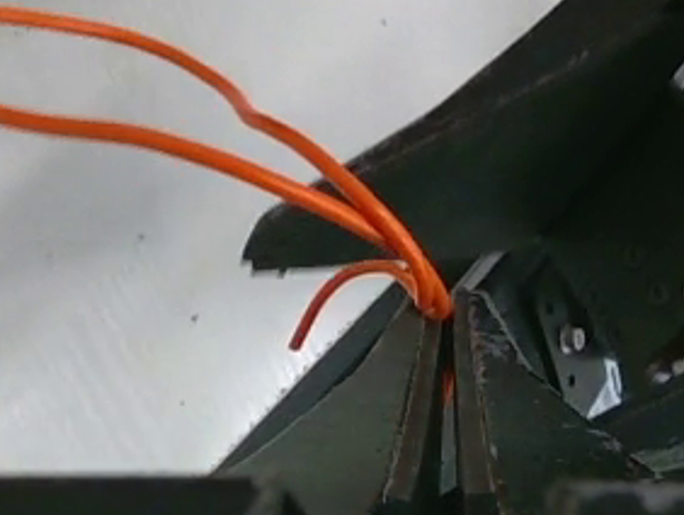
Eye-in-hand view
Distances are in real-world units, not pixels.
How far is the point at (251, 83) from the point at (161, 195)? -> Approx. 49 mm
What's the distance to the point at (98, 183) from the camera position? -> Approx. 250 mm
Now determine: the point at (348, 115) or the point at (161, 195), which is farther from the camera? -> The point at (348, 115)
